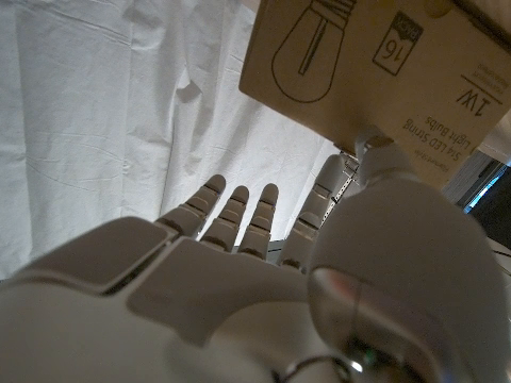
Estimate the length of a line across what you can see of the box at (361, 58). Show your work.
True size ≈ 15.0 cm
Opposite edges: (257, 17), (503, 115)
Size in pixels = √((503 - 257)² + (115 - 17)²) = 265 px
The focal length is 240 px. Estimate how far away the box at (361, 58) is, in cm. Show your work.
Distance from the camera = focal length · true size / size in pixels = 240 · 15.0 / 265 = 13.6 cm
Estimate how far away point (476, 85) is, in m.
0.134
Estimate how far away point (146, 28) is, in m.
0.541
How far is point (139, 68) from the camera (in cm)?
57.8
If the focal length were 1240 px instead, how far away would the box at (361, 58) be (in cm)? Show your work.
Distance from the camera = focal length · true size / size in pixels = 1240 · 15.0 / 265 = 70.2 cm
